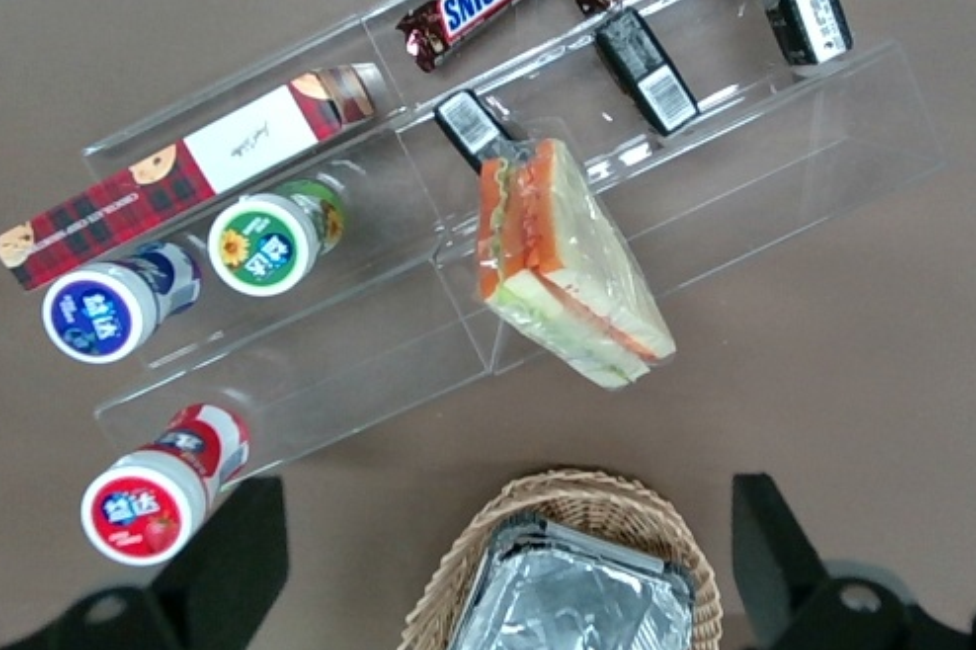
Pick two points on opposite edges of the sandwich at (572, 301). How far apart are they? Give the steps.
Physical size ~ 14.6 cm
Opposite edges: (487, 161), (623, 384)
Size in the image = sqrt((623 - 487)**2 + (384 - 161)**2) = 261 px
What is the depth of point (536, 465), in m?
0.623
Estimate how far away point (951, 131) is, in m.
0.573
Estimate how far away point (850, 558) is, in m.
0.636
